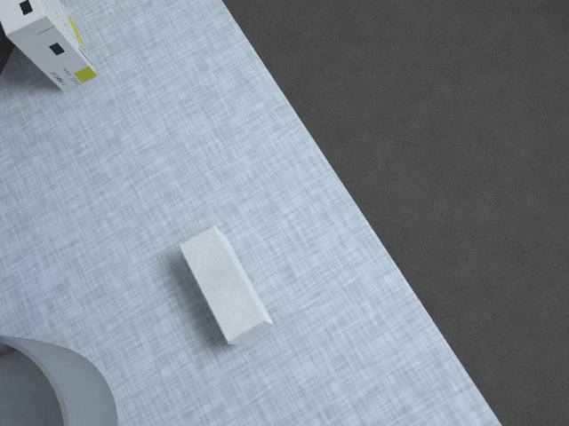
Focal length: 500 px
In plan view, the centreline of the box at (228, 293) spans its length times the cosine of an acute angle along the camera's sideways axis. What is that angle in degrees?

61

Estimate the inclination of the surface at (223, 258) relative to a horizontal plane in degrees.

0

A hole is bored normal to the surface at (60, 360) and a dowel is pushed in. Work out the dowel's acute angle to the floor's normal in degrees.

88

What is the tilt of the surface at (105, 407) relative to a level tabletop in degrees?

84

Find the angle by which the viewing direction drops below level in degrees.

73

